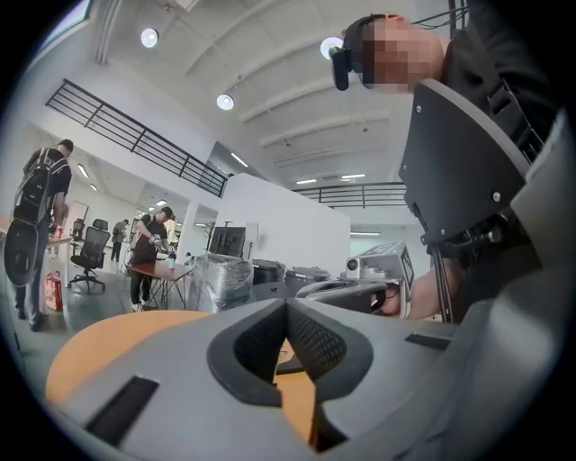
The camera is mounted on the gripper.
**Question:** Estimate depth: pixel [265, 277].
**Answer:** 239 centimeters

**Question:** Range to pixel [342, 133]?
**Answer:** 567 centimeters

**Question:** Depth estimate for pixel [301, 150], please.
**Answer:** 726 centimeters

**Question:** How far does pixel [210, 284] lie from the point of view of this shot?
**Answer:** 153 centimeters

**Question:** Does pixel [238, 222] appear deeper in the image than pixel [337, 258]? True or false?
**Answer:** True

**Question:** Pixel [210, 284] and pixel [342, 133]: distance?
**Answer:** 775 centimeters

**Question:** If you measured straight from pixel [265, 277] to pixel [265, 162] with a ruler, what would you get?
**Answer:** 737 centimeters

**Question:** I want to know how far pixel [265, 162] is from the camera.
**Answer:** 781 centimeters

